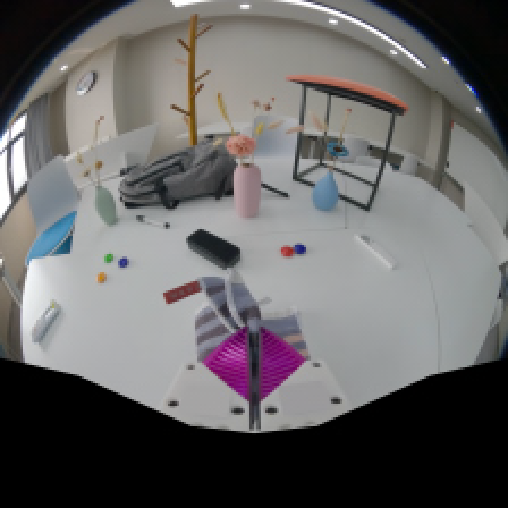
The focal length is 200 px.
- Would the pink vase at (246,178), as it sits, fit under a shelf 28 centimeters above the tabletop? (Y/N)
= Y
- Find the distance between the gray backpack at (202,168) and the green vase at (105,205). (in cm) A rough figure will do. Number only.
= 35
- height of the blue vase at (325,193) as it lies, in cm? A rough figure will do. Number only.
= 11
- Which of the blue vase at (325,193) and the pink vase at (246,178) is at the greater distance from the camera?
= blue vase
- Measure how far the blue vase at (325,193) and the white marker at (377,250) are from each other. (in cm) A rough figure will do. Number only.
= 24
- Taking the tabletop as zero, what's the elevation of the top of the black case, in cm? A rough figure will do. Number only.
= 3
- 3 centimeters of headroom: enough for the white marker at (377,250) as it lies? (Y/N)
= Y
